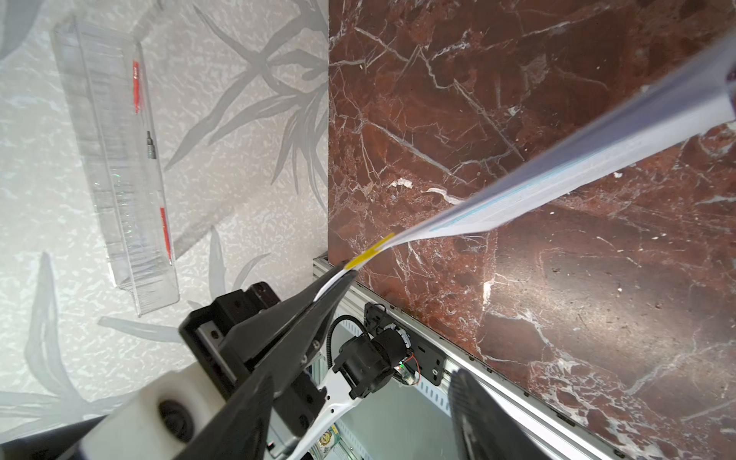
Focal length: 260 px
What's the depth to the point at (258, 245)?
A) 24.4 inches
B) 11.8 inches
A

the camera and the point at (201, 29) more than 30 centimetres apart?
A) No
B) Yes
B

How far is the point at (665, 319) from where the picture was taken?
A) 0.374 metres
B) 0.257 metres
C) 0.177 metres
B

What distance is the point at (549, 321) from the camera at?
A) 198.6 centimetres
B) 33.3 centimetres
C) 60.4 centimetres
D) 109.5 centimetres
B

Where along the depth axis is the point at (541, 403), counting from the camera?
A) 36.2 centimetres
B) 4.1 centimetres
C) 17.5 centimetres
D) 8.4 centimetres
A

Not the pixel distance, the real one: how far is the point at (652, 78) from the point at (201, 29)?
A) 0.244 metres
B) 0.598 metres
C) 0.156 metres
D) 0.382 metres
B

